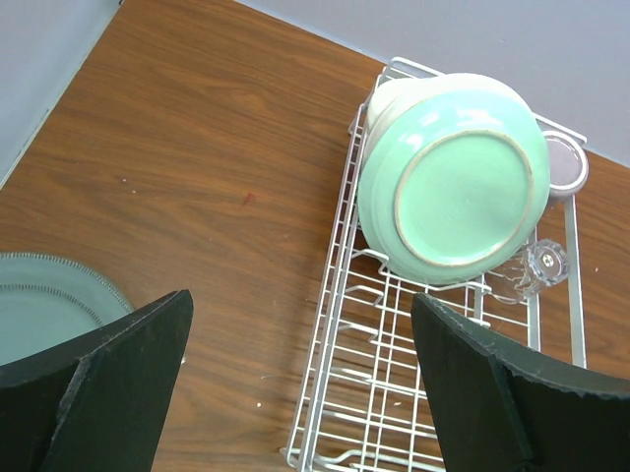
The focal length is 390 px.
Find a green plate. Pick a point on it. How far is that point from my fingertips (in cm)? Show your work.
Where the fingertips would meet: at (300, 302), depth ~ 14.8 cm
Green plate: at (454, 192), depth ~ 36.2 cm
Ahead = object depth - fingertip depth = 36.2 - 14.8 = 21.4 cm
Right of the fingertips ~ 13.4 cm
Down from the fingertips ~ -6.9 cm
Total distance = sqrt(ahead**2 + right**2 + down**2) = sqrt(21.4**2 + 13.4**2 + (-6.9)**2) = 26.2 cm
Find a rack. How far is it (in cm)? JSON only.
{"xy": [361, 418], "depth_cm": 40.3}
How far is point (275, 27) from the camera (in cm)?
55.1
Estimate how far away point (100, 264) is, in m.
0.38
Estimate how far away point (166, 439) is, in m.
0.35
